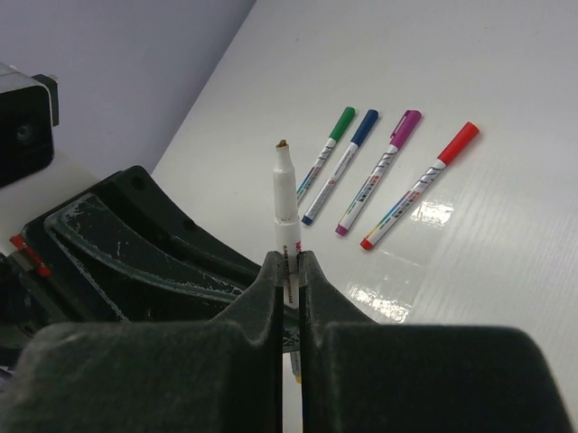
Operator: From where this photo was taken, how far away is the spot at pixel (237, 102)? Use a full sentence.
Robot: From the viewpoint of this photo, the spot at pixel (237, 102) is 599 mm away.
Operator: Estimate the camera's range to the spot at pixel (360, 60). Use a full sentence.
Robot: The distance between the camera and the spot at pixel (360, 60) comes out to 439 mm.
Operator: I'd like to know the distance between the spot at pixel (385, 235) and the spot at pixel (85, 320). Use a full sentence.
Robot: From the spot at pixel (385, 235) to the spot at pixel (85, 320) it is 238 mm.
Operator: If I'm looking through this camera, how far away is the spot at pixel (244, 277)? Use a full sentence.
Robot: The distance from the camera to the spot at pixel (244, 277) is 165 mm.
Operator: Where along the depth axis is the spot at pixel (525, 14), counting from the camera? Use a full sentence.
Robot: The photo places the spot at pixel (525, 14) at a depth of 318 mm.
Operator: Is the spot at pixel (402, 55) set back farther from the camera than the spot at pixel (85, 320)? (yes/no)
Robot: yes
